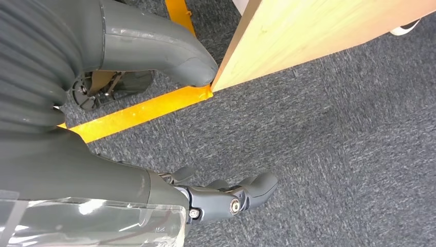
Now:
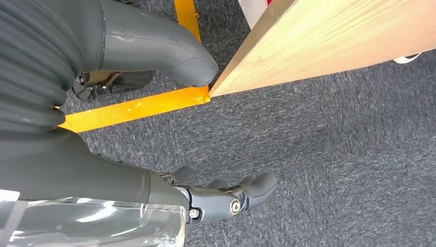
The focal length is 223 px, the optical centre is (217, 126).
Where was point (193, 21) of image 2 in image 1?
[186, 19]
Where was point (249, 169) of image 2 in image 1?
[260, 160]
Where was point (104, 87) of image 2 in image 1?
[107, 94]
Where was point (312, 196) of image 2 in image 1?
[328, 180]
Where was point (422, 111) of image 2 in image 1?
[428, 80]
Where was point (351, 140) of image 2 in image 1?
[360, 118]
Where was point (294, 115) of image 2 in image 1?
[299, 99]
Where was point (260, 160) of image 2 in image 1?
[270, 149]
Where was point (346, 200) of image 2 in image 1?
[362, 179]
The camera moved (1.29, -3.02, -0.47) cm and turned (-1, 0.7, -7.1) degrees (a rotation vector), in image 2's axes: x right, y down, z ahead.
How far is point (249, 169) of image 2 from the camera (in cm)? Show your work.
Same point in image 1: (260, 160)
Lens distortion: small
With the camera's turn undone = (260, 160) rotated by (1, -0.7, 7.1) degrees = (253, 161)
Disparity in y = 161 − 169 = -8 px, too small to triangulate
Depth ≈ 75.9 cm
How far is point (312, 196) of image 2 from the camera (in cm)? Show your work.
Same point in image 1: (328, 180)
Lens distortion: small
With the camera's turn undone = (328, 180) rotated by (1, -0.7, 7.1) degrees = (317, 189)
Disparity in y = 189 − 196 = -7 px, too small to triangulate
Depth ≈ 78.8 cm
